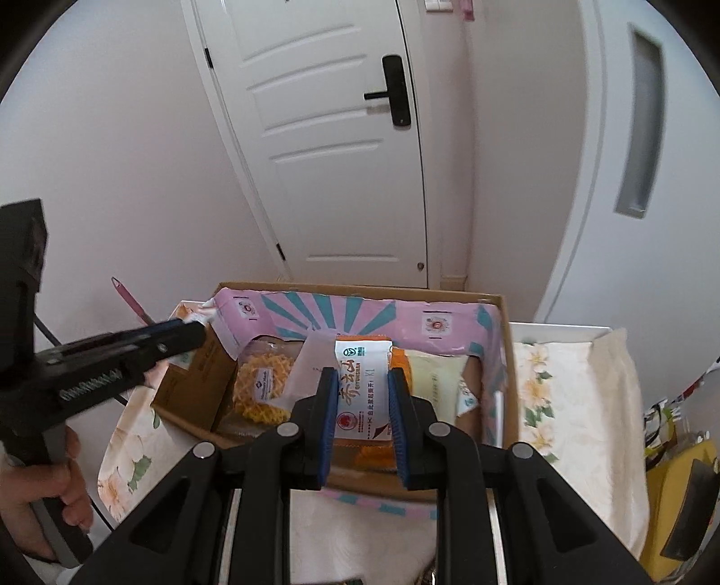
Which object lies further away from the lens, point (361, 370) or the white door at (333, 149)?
It would be the white door at (333, 149).
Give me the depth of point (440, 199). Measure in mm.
Its depth is about 996 mm.
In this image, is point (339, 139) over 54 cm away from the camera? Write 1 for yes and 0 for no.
1
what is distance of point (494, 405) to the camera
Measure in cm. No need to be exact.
I'd say 18 cm.
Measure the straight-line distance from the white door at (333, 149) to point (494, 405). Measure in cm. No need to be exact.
The distance is about 103 cm.
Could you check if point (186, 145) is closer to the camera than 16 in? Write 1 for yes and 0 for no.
0
